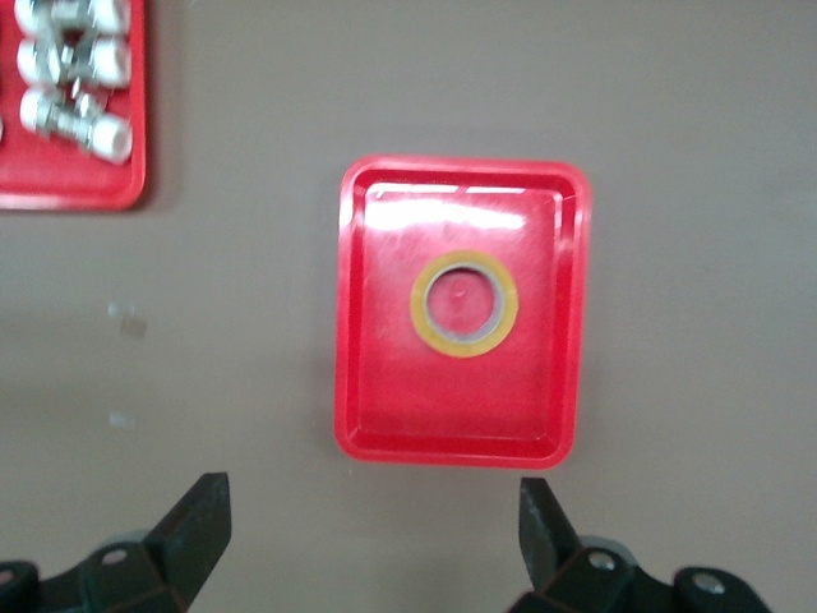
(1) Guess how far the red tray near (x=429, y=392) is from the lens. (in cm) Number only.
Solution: 57.0
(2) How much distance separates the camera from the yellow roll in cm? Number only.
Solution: 55.1
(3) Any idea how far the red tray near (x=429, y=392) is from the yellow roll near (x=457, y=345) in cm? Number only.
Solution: 6.7
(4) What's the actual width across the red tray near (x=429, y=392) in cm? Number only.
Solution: 26.2
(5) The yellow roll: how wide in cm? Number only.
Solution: 11.9
